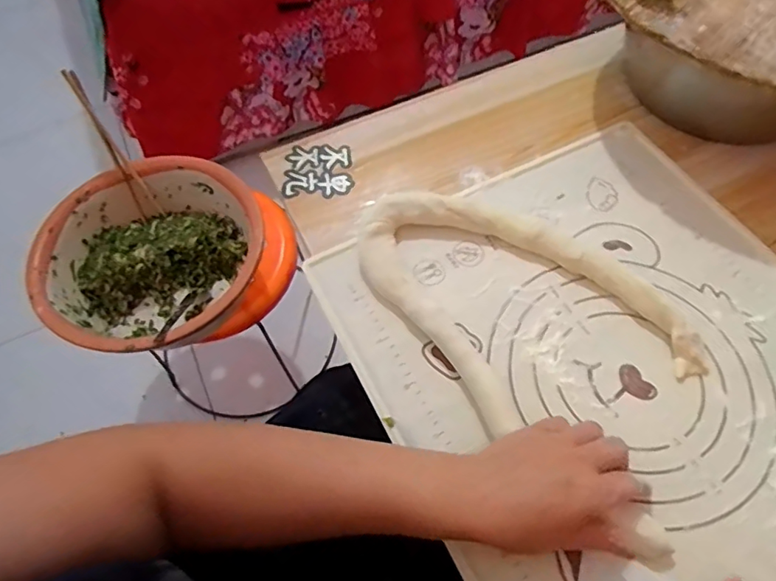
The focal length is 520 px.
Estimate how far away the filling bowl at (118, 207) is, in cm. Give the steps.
Edge pixels: (28, 253), (296, 253)
True span ~ 37.4 cm
Apparent span = 296 - 28 = 268 px
Depth = focal length * true span / apparent span = 520 * 37.4 / 268 = 72.6 cm
